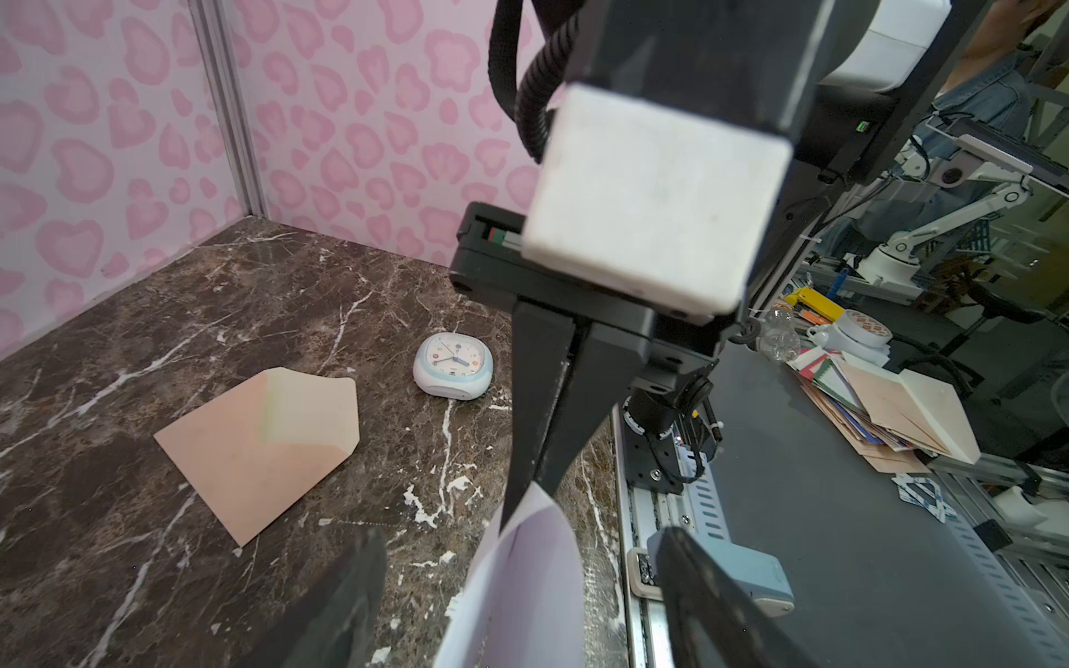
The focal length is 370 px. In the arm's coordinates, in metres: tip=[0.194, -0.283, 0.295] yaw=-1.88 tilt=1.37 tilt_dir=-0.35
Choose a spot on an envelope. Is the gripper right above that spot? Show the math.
Envelope: at (260, 440)
Where the gripper would land: (517, 549)
Offset right in the image ≈ -0.221 m
Offset up in the image ≈ 0.203 m
Image right, in the arm's axes = (cos(yaw), sin(yaw)) = (cos(-1.88), sin(-1.88)) = (-0.304, -0.953)
Image up, in the arm's axes = (-sin(yaw), cos(yaw)) = (0.953, -0.304)
Move = offset right × image right + offset up × image up = -0.221 × (-0.304, -0.953) + 0.203 × (0.953, -0.304) = (0.261, 0.149) m
Goal = tip + move = (0.194, -0.283) + (0.261, 0.149) = (0.455, -0.134) m
Distance to move = √(0.261² + 0.149²) = 0.301 m
Lined up (within 0.02 m)? 0.301 ≥ 0.02, so no
